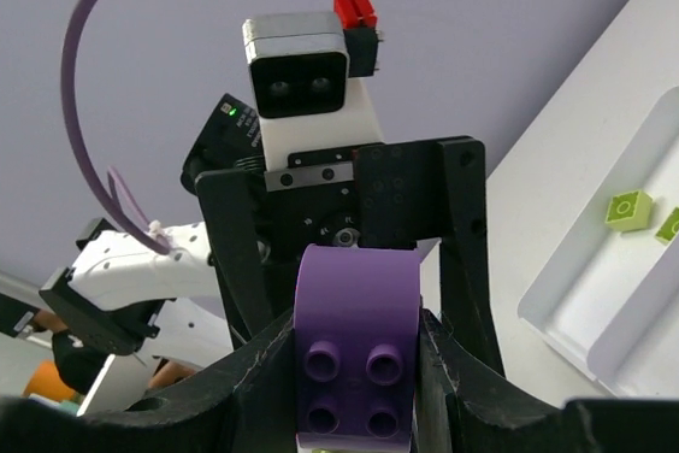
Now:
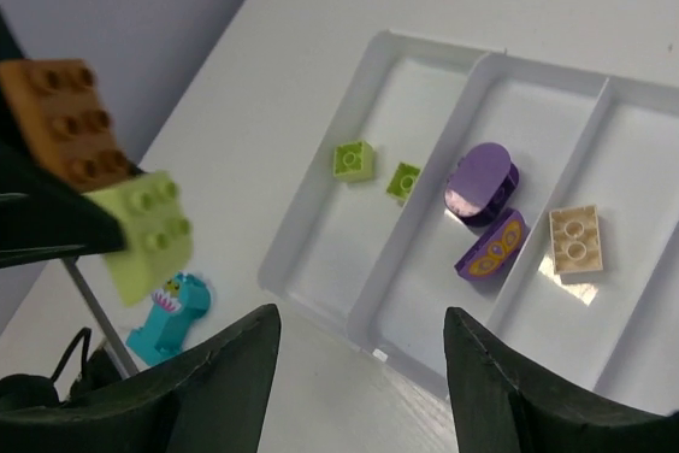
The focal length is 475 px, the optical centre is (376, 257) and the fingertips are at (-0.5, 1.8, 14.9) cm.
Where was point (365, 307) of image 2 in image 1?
[611, 347]
